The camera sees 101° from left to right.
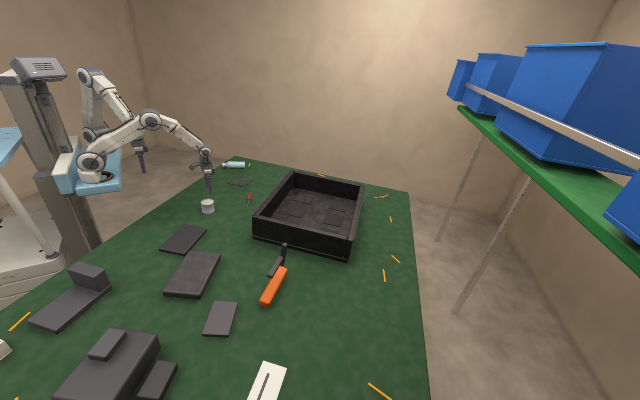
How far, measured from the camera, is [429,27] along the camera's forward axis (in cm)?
271.2

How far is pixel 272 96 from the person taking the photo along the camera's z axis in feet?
11.250

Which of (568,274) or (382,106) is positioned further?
(382,106)

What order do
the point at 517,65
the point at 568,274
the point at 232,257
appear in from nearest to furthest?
the point at 232,257, the point at 517,65, the point at 568,274

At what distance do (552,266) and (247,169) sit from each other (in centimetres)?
281.5

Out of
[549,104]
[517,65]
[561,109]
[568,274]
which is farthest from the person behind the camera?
[568,274]

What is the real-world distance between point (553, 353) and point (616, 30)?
8.840 ft

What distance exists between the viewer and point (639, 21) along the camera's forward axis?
205.1cm

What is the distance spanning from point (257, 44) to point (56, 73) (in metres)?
2.421

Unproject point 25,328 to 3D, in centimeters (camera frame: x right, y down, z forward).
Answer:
(-105.2, 45.9, 94.8)

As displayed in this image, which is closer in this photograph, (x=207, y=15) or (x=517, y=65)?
(x=517, y=65)

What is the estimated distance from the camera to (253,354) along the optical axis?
3.162ft

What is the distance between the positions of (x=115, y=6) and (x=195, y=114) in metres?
1.417

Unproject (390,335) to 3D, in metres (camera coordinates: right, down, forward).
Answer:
(0.290, 0.558, 1.092)

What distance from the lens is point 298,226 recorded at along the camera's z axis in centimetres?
138.4

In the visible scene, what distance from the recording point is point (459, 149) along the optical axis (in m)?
3.206

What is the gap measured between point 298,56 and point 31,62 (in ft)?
8.210

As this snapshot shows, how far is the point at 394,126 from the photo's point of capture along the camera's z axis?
325.4 centimetres

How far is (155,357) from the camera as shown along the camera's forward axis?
911 mm

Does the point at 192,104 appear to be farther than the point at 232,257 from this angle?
Yes

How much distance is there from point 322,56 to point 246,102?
3.856 feet

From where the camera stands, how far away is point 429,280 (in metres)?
2.383

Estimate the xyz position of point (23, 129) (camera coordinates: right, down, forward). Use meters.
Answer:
(-1.284, -0.305, 1.149)
